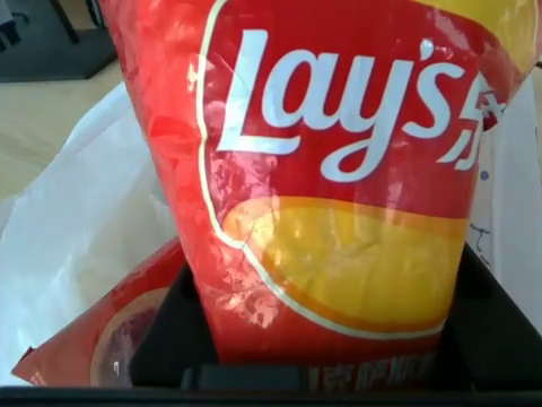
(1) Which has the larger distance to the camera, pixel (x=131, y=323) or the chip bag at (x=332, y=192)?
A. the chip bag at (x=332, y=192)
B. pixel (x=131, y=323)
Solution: B.
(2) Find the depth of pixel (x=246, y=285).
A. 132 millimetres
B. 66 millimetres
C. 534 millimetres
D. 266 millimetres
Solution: B.
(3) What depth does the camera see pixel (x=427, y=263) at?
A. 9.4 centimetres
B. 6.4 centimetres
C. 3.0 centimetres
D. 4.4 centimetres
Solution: B.
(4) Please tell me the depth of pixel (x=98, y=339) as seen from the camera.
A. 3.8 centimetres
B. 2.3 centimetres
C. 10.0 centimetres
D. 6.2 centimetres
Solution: C.
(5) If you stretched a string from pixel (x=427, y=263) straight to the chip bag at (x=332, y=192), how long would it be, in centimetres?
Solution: 2.2 centimetres.
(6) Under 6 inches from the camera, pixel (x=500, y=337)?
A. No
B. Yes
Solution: B.
